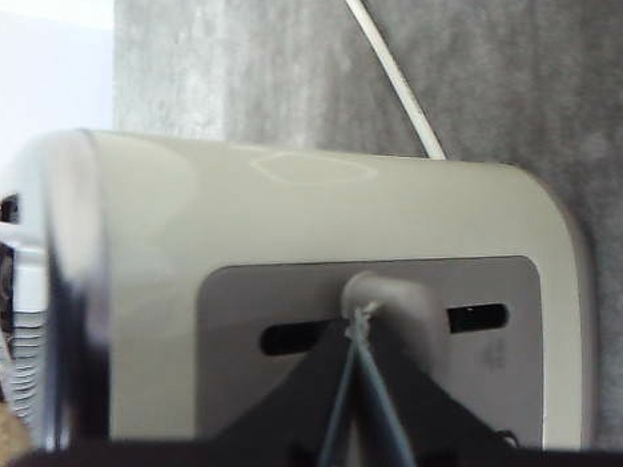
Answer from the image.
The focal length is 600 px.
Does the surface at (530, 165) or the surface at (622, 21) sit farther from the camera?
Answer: the surface at (530, 165)
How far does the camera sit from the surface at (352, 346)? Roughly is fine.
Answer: approx. 4 inches
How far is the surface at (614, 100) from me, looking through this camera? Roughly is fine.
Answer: approx. 8 inches
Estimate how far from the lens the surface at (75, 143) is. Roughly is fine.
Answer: approx. 6 inches
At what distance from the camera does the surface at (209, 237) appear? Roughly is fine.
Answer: approx. 6 inches
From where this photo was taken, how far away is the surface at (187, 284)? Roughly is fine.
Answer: approx. 5 inches
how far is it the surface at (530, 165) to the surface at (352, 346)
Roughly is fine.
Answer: approx. 7 inches
